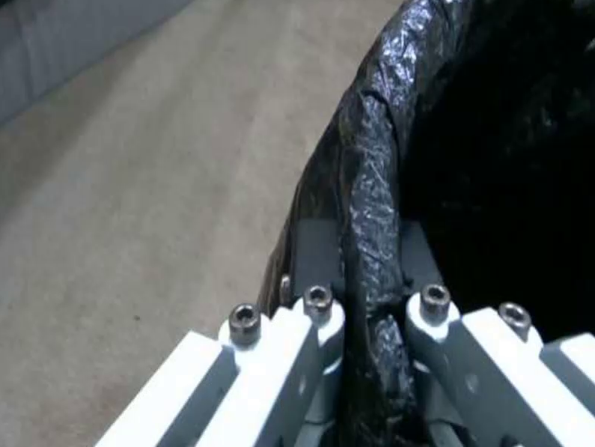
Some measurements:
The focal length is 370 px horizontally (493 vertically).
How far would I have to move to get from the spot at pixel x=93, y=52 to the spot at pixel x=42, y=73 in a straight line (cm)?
Around 13.6 cm, point to point.
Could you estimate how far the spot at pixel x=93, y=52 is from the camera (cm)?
Looks like 85.8 cm.
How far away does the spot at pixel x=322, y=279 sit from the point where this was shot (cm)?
Maybe 9.9 cm.
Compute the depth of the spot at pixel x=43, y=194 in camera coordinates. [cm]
Looks like 64.4 cm.
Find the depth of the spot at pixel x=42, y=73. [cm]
Maybe 74.9 cm.
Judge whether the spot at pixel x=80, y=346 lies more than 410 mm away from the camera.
Yep.
